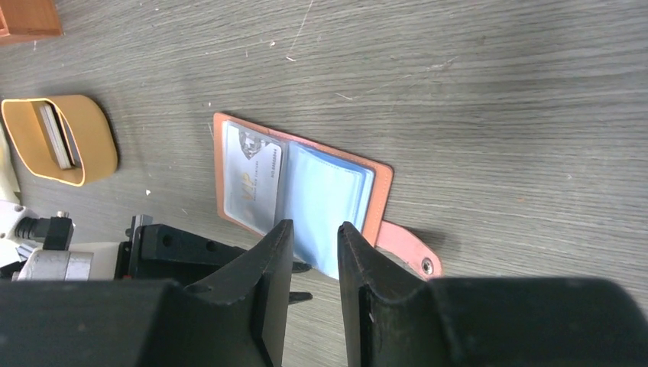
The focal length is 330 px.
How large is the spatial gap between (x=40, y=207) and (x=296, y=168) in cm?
63.6

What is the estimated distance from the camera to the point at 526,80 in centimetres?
16.2

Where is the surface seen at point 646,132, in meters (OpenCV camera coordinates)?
(0.146, -0.025, 0.146)

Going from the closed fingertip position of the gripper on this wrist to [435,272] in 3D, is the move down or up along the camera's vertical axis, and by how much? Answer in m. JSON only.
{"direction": "down", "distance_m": 0.034}

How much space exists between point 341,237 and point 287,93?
148 mm

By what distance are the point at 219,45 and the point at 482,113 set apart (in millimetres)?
197

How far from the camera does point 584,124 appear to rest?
15.6cm

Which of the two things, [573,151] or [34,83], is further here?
[34,83]

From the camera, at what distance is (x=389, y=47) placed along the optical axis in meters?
0.191

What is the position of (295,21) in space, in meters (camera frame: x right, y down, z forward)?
(-0.016, -0.109, 0.216)

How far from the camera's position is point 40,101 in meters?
0.403

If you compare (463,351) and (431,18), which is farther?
(431,18)

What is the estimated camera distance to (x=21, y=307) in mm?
33

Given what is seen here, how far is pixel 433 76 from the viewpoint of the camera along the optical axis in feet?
0.604

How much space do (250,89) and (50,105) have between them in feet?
1.053

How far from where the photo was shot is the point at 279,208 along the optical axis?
27.2cm

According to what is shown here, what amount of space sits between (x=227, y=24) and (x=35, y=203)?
62.7 cm

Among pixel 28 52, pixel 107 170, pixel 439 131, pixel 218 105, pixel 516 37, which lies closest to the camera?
pixel 516 37

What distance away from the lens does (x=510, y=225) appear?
190 mm

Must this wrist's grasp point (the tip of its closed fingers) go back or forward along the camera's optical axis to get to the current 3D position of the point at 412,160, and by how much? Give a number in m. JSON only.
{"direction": "forward", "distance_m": 0.058}

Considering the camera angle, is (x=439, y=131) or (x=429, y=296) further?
(x=439, y=131)

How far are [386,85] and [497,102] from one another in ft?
0.204

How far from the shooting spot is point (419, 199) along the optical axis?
8.43 inches

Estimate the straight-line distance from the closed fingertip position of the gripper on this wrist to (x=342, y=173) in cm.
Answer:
8.3

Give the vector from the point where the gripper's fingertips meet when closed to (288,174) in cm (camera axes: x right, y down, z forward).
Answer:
(-2.1, -2.8, 10.6)

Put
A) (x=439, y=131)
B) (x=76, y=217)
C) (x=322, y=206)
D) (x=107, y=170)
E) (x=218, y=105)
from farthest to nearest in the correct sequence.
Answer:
(x=76, y=217), (x=107, y=170), (x=218, y=105), (x=322, y=206), (x=439, y=131)

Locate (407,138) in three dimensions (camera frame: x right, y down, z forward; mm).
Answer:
(54, -31, 204)
